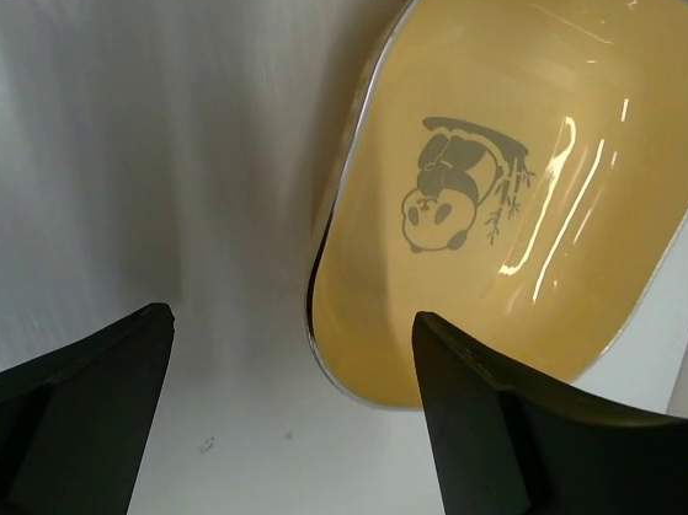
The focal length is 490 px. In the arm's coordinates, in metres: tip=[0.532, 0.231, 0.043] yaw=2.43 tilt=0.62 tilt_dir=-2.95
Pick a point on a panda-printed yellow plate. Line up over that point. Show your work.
Panda-printed yellow plate: at (521, 157)
Spot straight below the gripper: (267, 290)
Error right in the image ≈ 0.097 m
Error up in the image ≈ 0.040 m
Image right, in the arm's axes = (cos(yaw), sin(yaw)) = (cos(2.43), sin(2.43)) = (-0.757, 0.653)
Image up, in the arm's axes = (-sin(yaw), cos(yaw)) = (-0.653, -0.757)
Move = error right · image right + error up · image up = 0.097 · (-0.757, 0.653) + 0.040 · (-0.653, -0.757) = (-0.100, 0.033) m
Target = tip + move = (0.532, 0.231) + (-0.100, 0.033) = (0.432, 0.264) m
Distance to move = √((-0.100)² + 0.033²) = 0.105 m
Lined up before the move (within 0.02 m)? 0.105 ≥ 0.02, so no
